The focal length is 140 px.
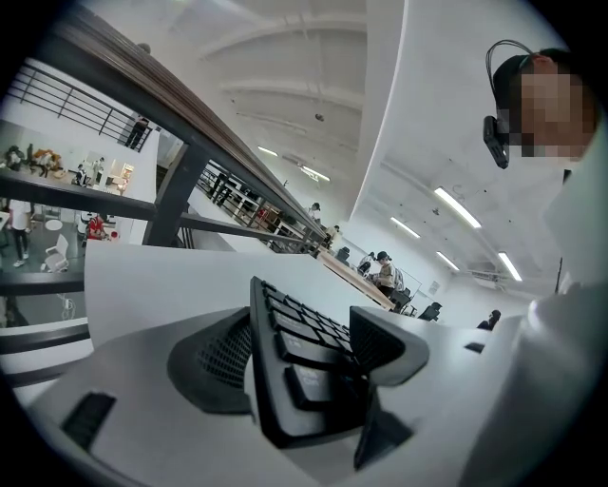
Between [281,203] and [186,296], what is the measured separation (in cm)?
48.0

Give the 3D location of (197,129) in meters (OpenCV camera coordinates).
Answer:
(-0.173, -0.185, 0.167)

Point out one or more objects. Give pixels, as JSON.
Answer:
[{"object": "keyboard", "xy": [294, 347]}]

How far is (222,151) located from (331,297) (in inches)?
19.32

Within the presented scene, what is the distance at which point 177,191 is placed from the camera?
0.20m

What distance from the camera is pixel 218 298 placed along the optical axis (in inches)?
6.97

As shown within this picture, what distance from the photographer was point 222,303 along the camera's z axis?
172 millimetres

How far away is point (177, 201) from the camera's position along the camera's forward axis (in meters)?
0.21

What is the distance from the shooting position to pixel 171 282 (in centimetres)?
13.9

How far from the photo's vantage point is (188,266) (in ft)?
0.61

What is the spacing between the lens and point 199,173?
0.22m

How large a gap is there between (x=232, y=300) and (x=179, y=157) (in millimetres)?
252

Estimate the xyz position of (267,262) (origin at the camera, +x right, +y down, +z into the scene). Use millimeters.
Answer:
(-106, 56, 413)

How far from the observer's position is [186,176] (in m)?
0.20
